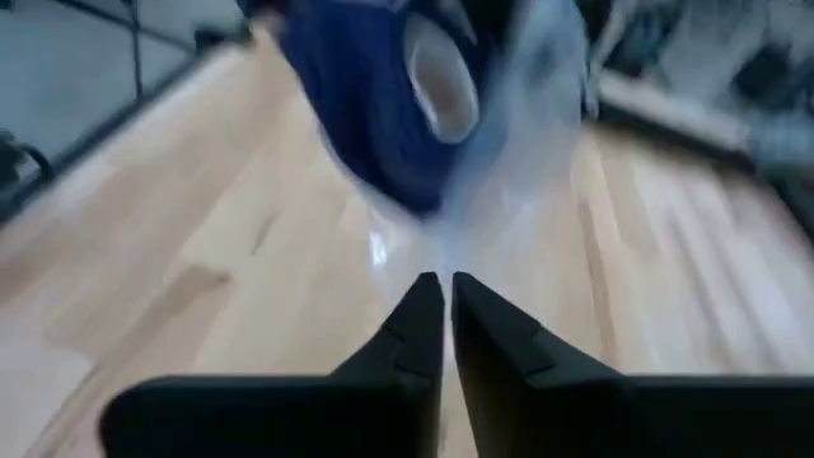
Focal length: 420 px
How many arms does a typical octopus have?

Eight

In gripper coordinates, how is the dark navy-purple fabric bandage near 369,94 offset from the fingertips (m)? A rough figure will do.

0.02 left, 0.05 up, 0.00 forward

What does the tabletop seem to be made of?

Light-coloured wood

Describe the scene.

A black two-fingered gripper points across a pale tabletop toward a blurry dark blue item with something see-through beside it. Dark table edges and indistinct clutter are visible in the background.

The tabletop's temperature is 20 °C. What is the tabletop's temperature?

20 °C

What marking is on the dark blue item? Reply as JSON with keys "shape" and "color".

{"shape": "oval", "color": "white"}

